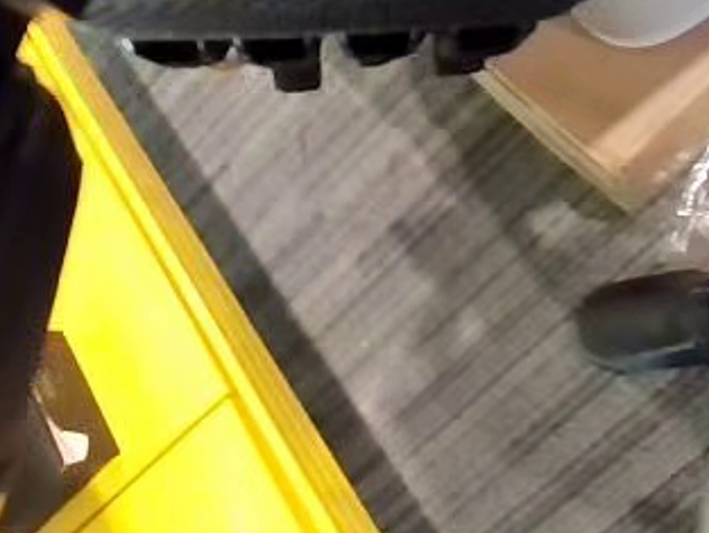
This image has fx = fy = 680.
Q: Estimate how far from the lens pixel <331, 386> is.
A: Its depth is about 730 mm.
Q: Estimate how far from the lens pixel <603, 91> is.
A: Its depth is about 458 mm.
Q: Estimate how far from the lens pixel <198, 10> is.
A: Its depth is about 58 mm.
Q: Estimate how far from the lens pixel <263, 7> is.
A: Its depth is about 59 mm.
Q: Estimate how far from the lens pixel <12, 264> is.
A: Its depth is about 69 mm.
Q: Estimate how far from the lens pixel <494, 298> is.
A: Its depth is about 681 mm.
